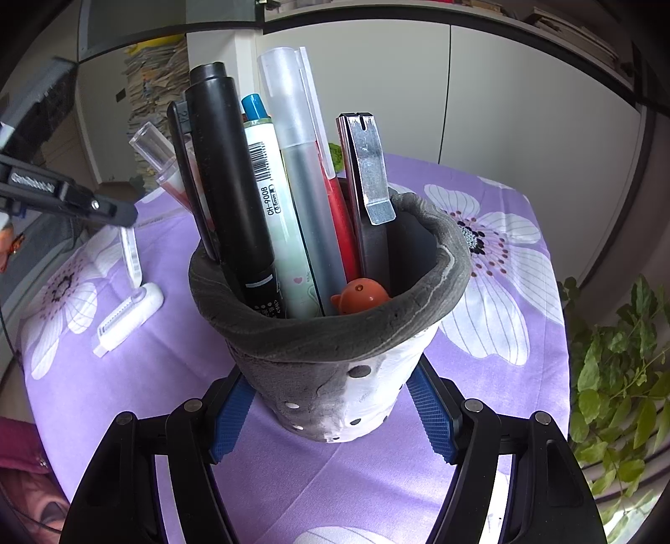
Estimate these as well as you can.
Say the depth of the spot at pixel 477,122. Around 16.8 in.
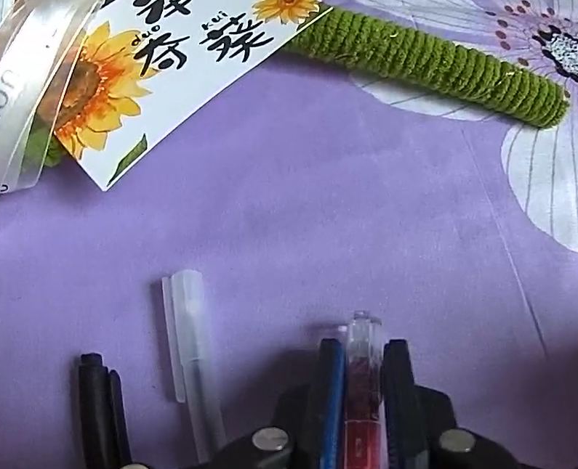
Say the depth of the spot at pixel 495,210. Around 6.0 in.
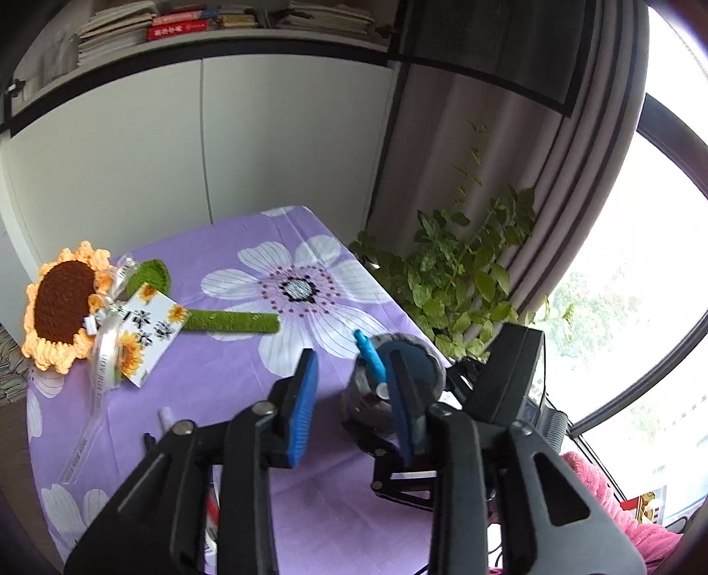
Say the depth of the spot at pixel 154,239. Around 21.5 in.
